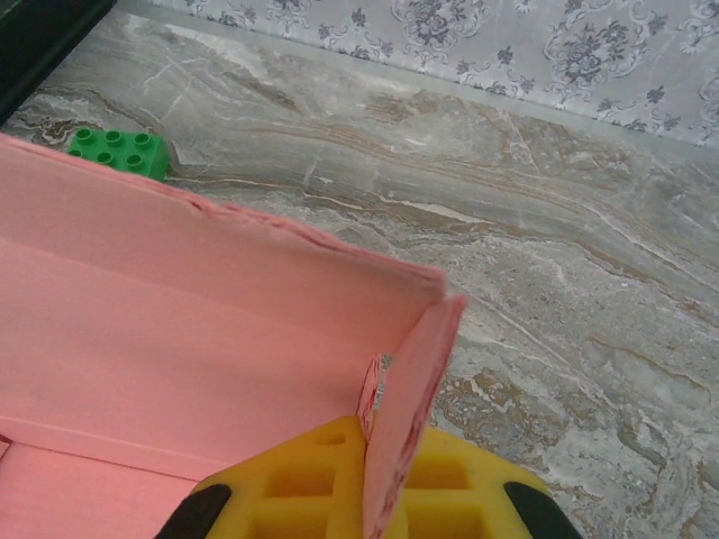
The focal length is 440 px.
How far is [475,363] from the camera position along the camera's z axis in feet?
0.75

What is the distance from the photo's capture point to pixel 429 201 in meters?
0.28

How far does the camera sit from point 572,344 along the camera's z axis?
23.8 centimetres

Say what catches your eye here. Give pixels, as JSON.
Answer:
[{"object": "paper box", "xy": [170, 313]}]

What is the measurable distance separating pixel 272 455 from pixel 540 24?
33.9 centimetres

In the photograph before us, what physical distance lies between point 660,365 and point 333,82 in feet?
0.91

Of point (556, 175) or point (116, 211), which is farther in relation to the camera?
point (556, 175)

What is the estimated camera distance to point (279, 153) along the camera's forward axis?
0.927 ft

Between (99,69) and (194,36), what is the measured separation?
73 millimetres

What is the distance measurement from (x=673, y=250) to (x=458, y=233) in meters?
0.14

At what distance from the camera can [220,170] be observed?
0.27 metres

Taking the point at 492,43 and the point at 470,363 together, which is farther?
the point at 492,43

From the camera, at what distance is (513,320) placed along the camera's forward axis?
241mm

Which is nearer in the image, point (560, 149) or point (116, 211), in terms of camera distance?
point (116, 211)

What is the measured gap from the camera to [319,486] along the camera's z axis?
0.07 metres

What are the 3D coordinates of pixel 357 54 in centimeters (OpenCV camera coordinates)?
(-0.3, -17.5, 35.5)

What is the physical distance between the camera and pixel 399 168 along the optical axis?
0.29 meters

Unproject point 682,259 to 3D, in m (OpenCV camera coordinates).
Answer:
(0.202, -0.006, 0.272)
